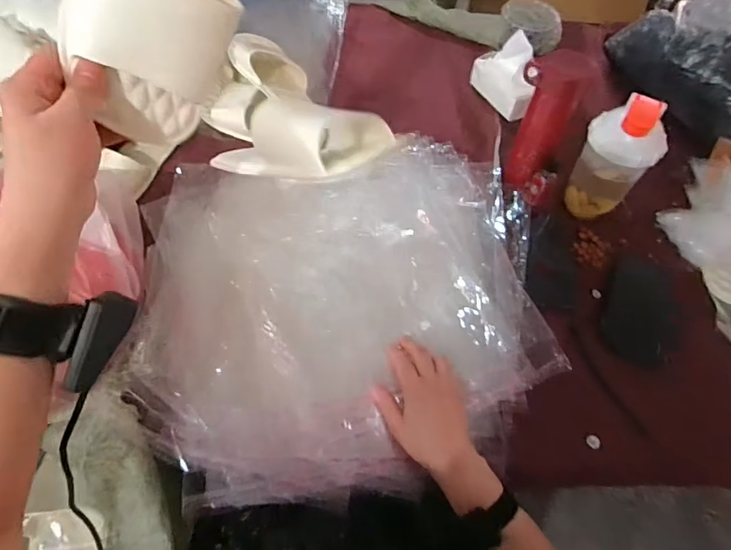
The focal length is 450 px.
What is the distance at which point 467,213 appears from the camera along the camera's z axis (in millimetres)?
672

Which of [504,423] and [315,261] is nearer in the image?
[504,423]

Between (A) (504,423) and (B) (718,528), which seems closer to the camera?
(A) (504,423)

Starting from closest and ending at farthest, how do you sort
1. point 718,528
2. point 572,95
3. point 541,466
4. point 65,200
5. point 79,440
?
point 65,200
point 79,440
point 572,95
point 541,466
point 718,528

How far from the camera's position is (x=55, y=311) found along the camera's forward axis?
0.307m

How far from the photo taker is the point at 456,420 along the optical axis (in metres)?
0.482

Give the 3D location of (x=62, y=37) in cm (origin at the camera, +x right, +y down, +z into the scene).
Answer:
(-20.5, -16.1, 30.5)

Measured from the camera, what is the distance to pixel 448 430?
468 mm

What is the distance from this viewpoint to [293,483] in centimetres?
48.1

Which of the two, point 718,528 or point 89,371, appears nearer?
point 89,371

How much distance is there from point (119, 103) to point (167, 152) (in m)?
0.487

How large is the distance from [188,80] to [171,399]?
35.6 centimetres

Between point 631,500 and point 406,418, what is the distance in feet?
3.340

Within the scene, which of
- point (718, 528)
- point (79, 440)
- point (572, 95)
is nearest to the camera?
point (79, 440)

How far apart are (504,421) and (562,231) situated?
0.389 metres

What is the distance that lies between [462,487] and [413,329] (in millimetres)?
200

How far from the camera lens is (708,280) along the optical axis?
2.255ft

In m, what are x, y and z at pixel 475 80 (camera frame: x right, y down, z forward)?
(0.221, -0.389, 0.878)

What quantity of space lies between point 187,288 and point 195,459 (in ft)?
0.706

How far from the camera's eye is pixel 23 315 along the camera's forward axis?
292 millimetres

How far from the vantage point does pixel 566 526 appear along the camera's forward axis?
50.14 inches

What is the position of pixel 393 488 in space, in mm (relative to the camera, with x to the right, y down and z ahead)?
(31, 228, 481)

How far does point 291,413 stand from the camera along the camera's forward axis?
0.513m
